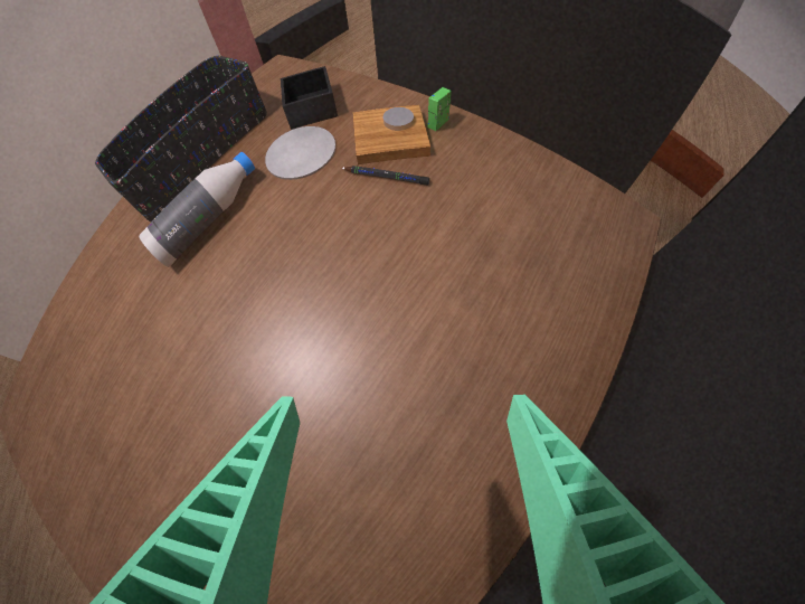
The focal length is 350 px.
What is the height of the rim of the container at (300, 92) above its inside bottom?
4.1 cm
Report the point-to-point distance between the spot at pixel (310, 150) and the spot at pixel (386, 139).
10.4 cm
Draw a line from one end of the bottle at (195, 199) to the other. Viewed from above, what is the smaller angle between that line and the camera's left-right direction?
49°
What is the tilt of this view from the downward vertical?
20°
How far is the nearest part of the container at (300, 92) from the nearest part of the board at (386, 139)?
2.9 cm
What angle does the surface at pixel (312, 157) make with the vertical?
90°
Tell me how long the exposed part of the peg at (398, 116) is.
0.9 cm
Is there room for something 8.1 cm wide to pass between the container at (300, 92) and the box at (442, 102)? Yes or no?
yes
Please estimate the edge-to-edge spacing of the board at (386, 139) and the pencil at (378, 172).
0.8 cm
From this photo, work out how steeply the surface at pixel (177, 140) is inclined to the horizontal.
90°
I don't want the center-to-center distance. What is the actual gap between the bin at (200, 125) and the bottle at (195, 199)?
4.6 cm
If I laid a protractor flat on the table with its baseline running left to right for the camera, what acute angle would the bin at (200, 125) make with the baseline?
53°
